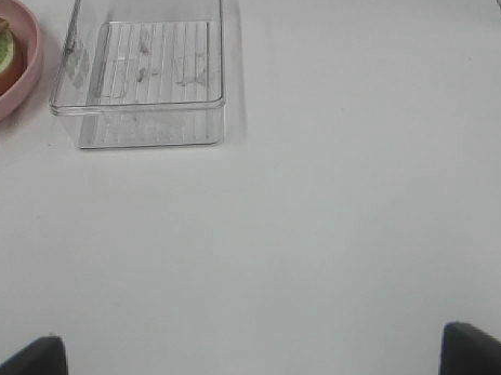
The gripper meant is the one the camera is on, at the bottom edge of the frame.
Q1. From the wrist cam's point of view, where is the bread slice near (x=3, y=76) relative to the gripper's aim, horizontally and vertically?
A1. Pointing the fingers straight at the bread slice near (x=3, y=76) calls for a shift of 20.3 centimeters to the left and 2.5 centimeters up.

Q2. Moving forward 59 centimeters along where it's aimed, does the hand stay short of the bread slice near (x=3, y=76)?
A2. No

